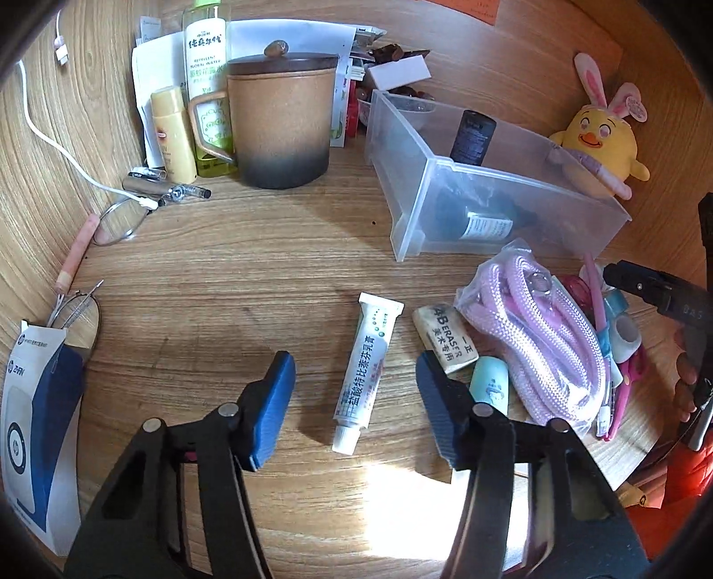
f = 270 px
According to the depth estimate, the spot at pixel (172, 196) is 0.195 meters from the camera.
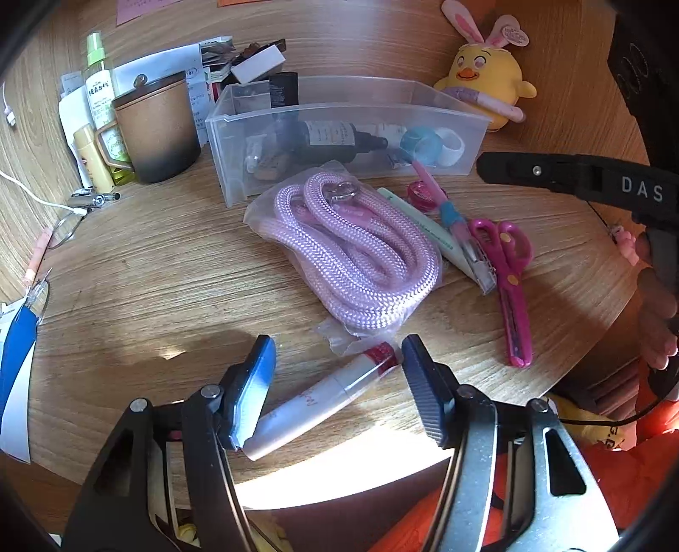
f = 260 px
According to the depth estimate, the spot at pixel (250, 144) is 0.164 meters from the camera.
